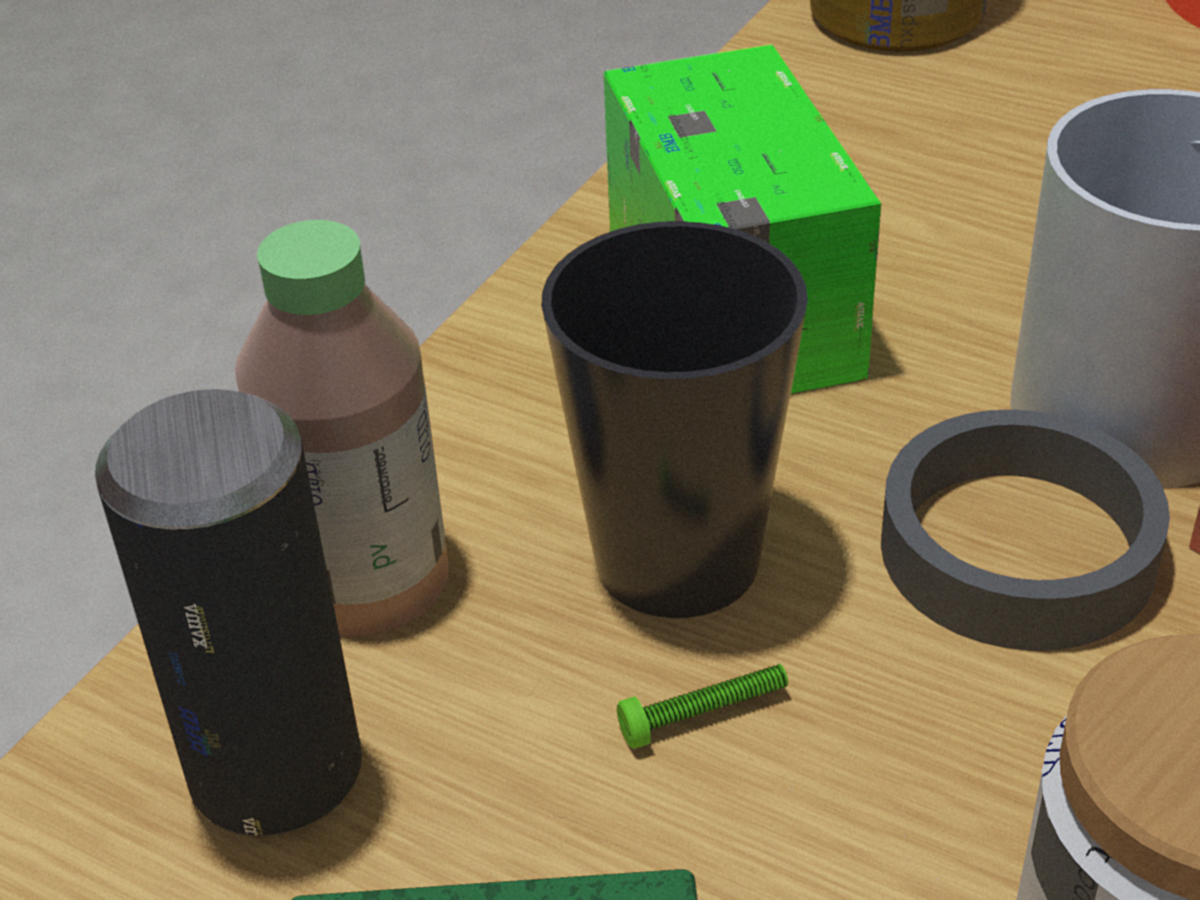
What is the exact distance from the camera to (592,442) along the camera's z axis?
54.2 cm

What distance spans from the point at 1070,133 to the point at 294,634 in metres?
0.321

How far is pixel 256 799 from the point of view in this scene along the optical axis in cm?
51.1

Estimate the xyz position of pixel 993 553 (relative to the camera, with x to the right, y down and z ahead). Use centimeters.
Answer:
(13.4, 3.5, 60.6)

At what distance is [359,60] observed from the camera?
237.4 centimetres

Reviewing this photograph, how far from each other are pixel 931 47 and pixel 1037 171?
0.116 meters

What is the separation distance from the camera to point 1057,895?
421 mm

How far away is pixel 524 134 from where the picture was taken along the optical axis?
7.268 feet

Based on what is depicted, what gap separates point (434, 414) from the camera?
0.673m

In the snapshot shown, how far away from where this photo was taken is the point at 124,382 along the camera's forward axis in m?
1.869

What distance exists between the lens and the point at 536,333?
70.9 cm

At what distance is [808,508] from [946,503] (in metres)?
0.049

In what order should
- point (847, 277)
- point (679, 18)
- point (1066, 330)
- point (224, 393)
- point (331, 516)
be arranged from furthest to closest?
point (679, 18) → point (847, 277) → point (1066, 330) → point (331, 516) → point (224, 393)

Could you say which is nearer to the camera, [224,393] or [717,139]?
[224,393]

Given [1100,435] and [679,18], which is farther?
[679,18]

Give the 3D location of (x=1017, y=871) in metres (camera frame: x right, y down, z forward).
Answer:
(0.120, 0.121, 0.509)

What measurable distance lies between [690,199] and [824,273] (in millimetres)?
56
